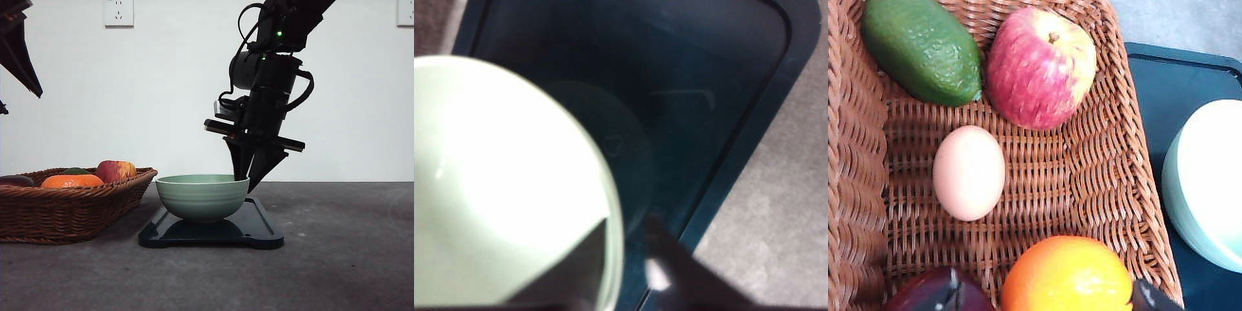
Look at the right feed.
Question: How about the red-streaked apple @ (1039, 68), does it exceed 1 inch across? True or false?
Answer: True.

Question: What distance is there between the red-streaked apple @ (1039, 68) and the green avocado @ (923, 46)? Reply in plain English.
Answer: 2.7 inches or so.

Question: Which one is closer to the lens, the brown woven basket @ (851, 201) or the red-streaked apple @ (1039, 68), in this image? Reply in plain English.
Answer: The brown woven basket is the nearer one.

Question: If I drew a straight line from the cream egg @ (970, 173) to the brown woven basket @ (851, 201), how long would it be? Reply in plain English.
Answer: 2.5 inches

